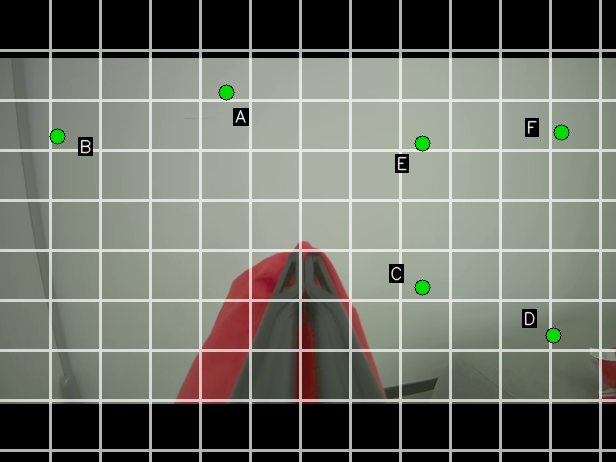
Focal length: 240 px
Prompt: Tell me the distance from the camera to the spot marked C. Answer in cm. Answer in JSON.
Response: {"result_cm": 80.7}

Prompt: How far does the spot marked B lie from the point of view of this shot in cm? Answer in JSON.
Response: {"result_cm": 50.1}

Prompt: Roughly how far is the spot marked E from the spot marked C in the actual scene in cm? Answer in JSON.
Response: {"result_cm": 47.2}

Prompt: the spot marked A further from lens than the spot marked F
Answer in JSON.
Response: {"result": false}

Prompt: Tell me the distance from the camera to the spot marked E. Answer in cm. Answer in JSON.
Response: {"result_cm": 70.7}

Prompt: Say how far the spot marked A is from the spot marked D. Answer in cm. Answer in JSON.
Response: {"result_cm": 101.4}

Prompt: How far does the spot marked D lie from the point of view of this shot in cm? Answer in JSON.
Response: {"result_cm": 54.8}

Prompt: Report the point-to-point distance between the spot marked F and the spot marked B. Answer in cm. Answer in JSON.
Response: {"result_cm": 158.0}

